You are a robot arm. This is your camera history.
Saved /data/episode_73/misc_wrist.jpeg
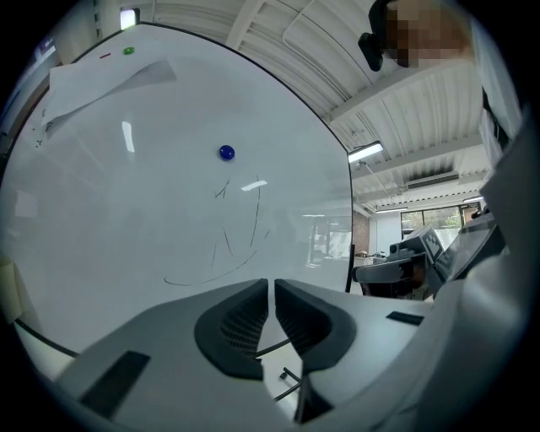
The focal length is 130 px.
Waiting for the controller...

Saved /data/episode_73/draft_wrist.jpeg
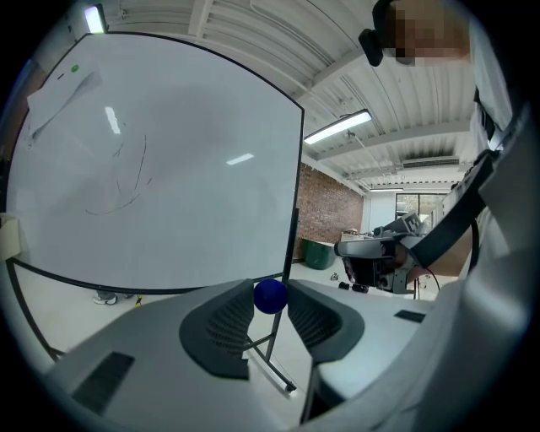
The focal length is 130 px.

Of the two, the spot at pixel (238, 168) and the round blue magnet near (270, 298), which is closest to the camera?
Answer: The round blue magnet near (270, 298) is nearer the lens.
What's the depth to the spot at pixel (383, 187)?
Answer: Maybe 179.9 inches.
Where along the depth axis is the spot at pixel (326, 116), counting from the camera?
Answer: Close to 74.6 inches.
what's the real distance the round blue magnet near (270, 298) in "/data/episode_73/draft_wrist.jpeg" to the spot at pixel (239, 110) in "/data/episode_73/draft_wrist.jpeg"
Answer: Best guess: 22.1 inches.
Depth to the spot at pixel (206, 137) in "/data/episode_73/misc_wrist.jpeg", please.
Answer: Close to 8.1 inches.
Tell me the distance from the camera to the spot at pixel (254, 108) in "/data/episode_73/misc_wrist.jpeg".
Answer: I'd estimate 11.1 inches.
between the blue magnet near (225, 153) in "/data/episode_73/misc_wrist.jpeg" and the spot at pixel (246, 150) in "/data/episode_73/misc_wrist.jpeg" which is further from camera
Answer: That would be the spot at pixel (246, 150) in "/data/episode_73/misc_wrist.jpeg".
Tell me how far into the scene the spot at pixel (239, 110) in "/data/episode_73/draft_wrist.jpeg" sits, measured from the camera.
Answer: Maybe 15.4 inches.
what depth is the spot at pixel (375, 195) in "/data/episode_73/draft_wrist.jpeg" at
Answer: 193.0 inches, roughly.
